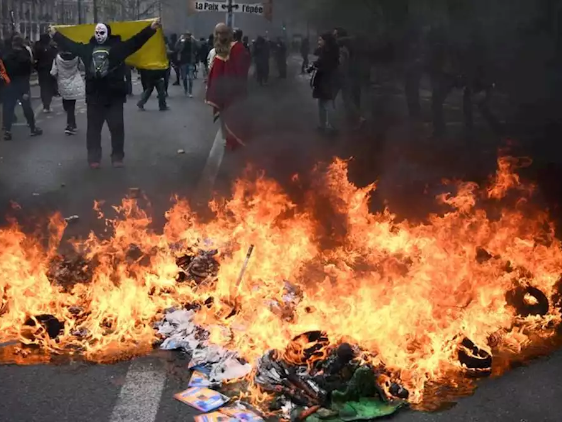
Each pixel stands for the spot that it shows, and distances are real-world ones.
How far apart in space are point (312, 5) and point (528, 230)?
2.44 metres

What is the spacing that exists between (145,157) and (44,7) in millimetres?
3318

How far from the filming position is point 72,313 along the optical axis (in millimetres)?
4002

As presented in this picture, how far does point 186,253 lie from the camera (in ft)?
15.6

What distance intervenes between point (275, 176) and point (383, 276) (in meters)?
2.44

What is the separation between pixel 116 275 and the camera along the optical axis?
173 inches

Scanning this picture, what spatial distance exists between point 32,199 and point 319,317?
4056 mm

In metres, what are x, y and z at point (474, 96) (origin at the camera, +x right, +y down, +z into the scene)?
(1.61, -0.95, 5.66)

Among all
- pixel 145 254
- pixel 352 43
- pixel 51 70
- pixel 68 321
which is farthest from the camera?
pixel 51 70

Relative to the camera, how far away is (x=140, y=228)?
5581 mm

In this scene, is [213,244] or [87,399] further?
[213,244]

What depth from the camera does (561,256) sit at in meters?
4.95

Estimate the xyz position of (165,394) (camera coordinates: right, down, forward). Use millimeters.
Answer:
(-558, 888, 3281)

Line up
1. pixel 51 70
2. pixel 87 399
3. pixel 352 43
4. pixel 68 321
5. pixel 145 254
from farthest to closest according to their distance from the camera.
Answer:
pixel 51 70
pixel 352 43
pixel 145 254
pixel 68 321
pixel 87 399

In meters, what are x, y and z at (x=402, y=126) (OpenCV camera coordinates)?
(1.14, -0.79, 6.40)

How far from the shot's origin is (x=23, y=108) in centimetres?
1063

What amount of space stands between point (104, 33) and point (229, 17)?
1669 mm

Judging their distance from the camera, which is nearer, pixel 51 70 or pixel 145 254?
pixel 145 254

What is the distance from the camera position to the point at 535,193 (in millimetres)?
5936

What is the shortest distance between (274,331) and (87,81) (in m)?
4.91

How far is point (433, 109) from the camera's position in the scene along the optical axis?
6028 millimetres

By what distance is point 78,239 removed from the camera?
5.42 metres

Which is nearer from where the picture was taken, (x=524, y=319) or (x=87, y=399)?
(x=87, y=399)
